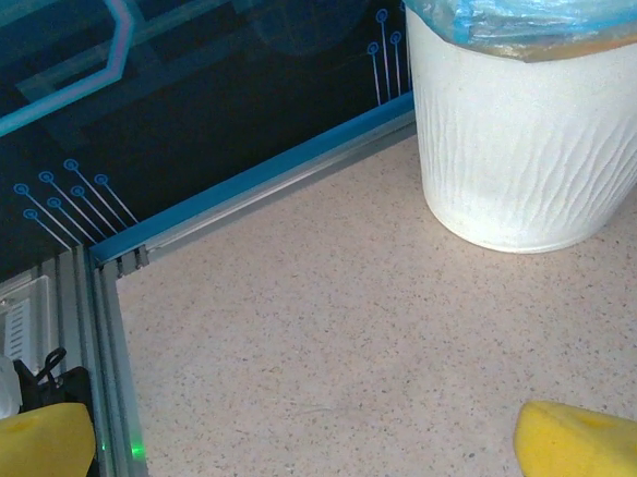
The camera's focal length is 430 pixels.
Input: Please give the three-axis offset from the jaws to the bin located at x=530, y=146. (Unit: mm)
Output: right by 185 mm, up by 8 mm, forward by 279 mm
